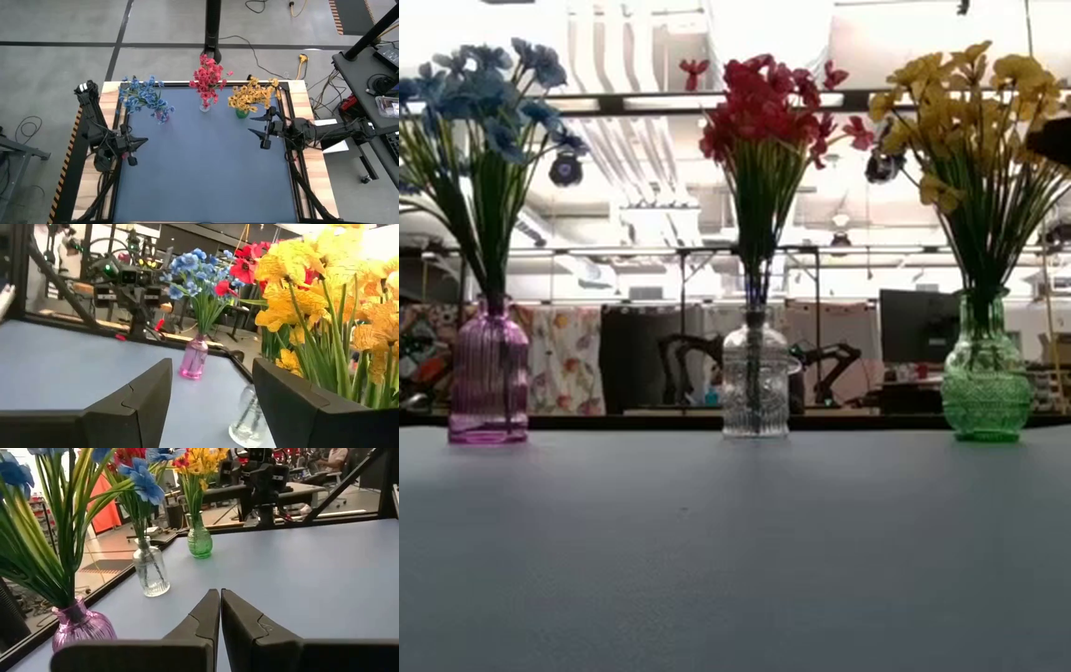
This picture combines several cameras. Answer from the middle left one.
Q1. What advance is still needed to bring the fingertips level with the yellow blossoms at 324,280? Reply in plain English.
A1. Still 3.9 cm.

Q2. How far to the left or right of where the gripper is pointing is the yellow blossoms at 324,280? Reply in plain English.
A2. 7.1 cm to the right, more or less.

